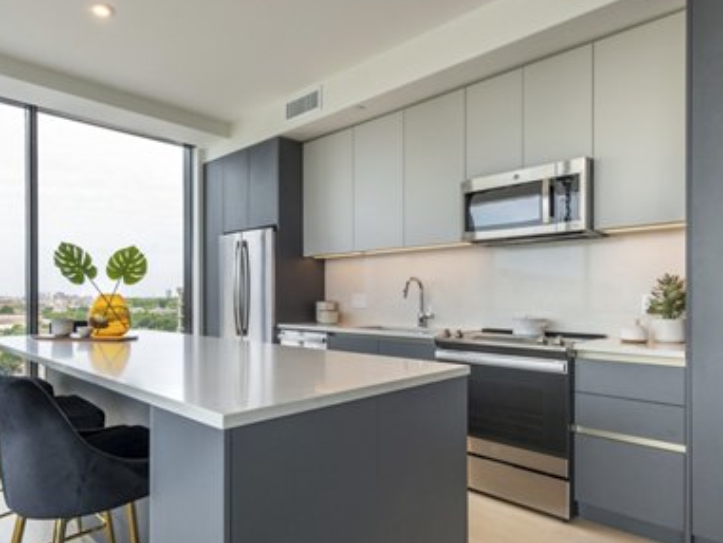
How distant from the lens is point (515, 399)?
2835 millimetres

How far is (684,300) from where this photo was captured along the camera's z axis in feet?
8.95

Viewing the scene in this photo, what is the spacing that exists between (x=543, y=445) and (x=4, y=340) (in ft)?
9.22

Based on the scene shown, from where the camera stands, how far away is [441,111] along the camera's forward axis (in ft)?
12.0

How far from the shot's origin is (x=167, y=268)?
16.5 ft

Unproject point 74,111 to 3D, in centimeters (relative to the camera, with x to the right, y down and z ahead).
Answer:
(-239, -133, 411)

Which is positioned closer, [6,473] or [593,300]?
[6,473]

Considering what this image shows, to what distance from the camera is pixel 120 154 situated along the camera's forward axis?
4687mm

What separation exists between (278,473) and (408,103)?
3.21 meters

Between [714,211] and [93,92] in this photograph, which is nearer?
[714,211]

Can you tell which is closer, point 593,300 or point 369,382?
point 369,382

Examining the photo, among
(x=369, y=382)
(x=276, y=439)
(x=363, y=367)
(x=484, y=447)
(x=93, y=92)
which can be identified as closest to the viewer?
(x=276, y=439)

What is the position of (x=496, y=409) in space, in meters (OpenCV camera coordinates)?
(0.73, 0.77, 2.91)

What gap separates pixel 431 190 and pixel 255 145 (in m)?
1.89

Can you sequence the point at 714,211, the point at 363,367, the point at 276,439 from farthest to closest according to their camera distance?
the point at 714,211 → the point at 363,367 → the point at 276,439

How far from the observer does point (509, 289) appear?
11.7 ft

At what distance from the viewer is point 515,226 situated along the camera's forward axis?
320 centimetres

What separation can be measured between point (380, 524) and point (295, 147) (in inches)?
147

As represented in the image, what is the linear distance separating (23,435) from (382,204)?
3075 mm

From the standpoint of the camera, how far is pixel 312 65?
3806 millimetres

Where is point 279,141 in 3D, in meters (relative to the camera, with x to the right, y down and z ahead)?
(-0.73, -1.13, 4.48)

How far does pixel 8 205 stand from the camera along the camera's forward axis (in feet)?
12.6

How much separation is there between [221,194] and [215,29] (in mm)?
1990
